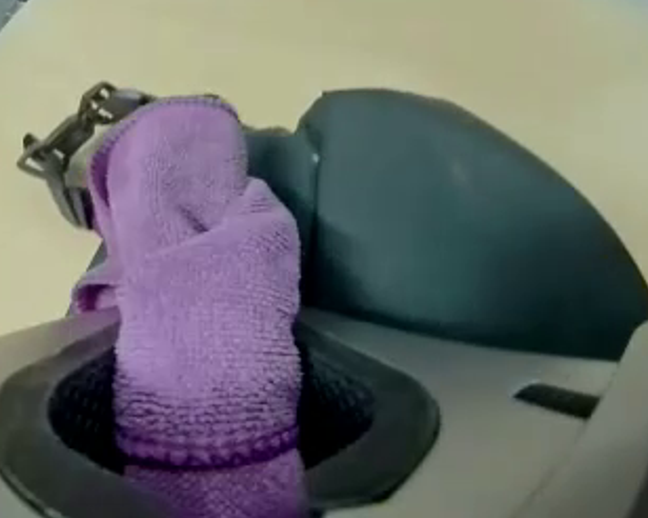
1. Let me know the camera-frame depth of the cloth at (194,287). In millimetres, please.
around 78 millimetres
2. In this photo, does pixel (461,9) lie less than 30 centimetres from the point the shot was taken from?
yes
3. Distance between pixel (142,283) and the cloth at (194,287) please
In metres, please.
around 0.014 metres
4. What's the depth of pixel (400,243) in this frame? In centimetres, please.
around 12.1 centimetres
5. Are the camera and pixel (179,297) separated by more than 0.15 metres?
no
